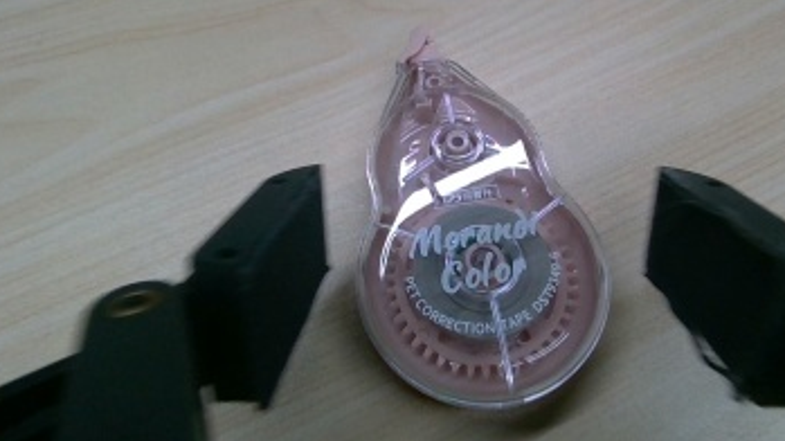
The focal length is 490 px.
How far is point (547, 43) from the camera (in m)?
0.15
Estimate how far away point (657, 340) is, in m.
0.10
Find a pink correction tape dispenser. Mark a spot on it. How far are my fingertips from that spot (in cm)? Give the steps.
Where the fingertips would meet: pixel (487, 205), depth: about 11.4 cm
Pink correction tape dispenser: pixel (482, 284), depth: about 8.0 cm
Ahead = object depth - fingertip depth = 8.0 - 11.4 = -3.4 cm
Right of the fingertips: about -0.4 cm
Down from the fingertips: about 1.1 cm
Total distance = sqrt(ahead^2 + right^2 + down^2) = sqrt((-3.4)^2 + (-0.4)^2 + 1.1^2) = 3.6 cm
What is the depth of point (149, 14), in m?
0.15
